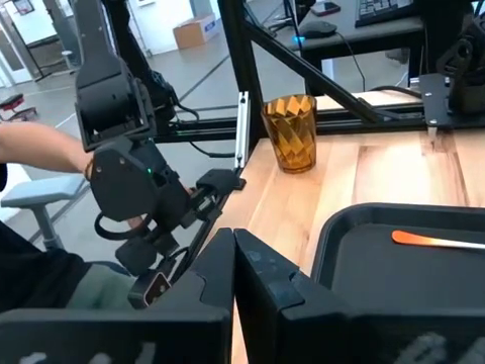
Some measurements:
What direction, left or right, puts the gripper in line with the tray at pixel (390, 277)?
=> Looks like right.
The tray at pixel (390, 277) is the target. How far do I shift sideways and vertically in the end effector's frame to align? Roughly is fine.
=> You'd move 8 inches to the right and 7 inches down.
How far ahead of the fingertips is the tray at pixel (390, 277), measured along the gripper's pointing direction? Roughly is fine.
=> Something like 8 inches.
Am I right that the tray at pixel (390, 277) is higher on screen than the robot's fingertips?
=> No.
